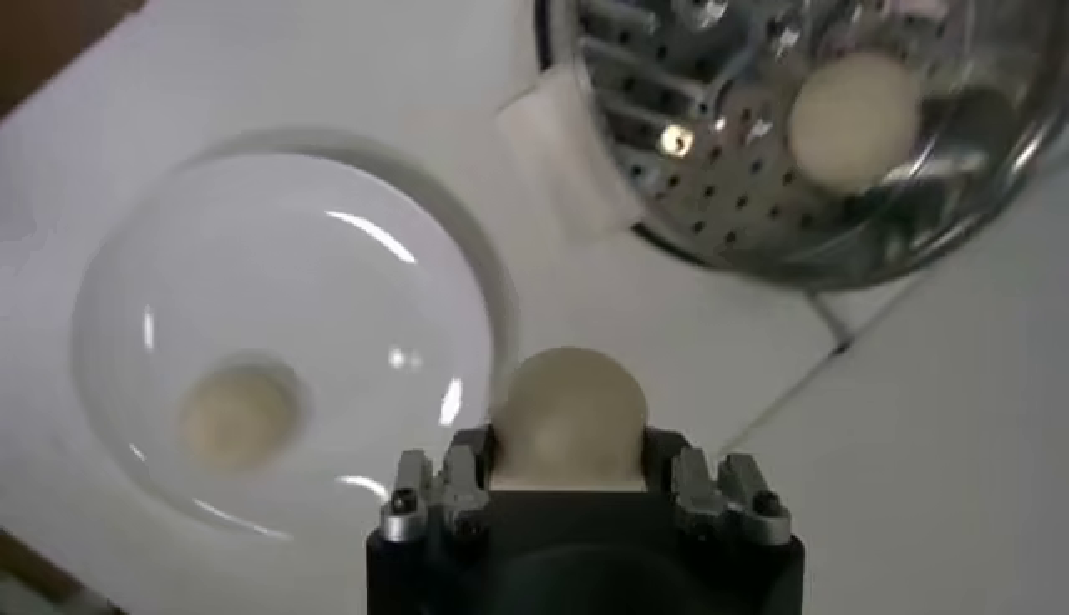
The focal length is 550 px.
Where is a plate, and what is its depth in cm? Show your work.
Location: (276, 266)
Edges: (124, 469), (425, 212)
Size in the image = sqrt((425 - 124)^2 + (469 - 212)^2) = 396 px
Real size: about 32.5 cm
Distance from the camera = focal length * real size / size in the image = 550 * 32.5 / 396 = 45.1 cm
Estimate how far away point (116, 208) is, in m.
0.407
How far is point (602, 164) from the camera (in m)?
0.264
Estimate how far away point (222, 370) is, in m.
0.443
